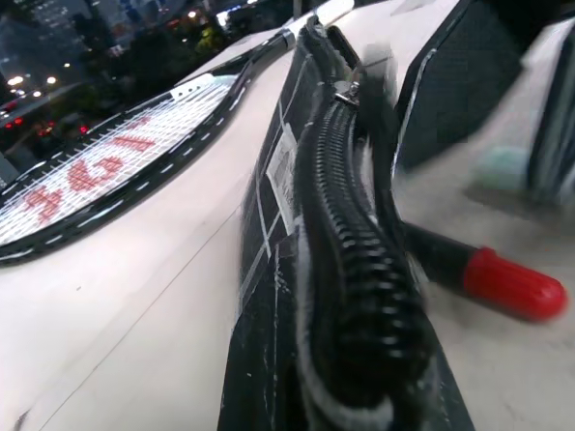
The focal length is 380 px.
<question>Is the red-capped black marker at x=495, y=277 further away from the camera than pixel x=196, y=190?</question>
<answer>No</answer>
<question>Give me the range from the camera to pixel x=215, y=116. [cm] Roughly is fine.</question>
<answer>37</answer>
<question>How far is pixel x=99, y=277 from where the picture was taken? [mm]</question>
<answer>259</answer>
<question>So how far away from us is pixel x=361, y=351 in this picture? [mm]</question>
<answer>61</answer>
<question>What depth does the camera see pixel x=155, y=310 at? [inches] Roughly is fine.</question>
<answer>8</answer>
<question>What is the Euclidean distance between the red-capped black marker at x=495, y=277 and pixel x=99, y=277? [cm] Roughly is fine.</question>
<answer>24</answer>
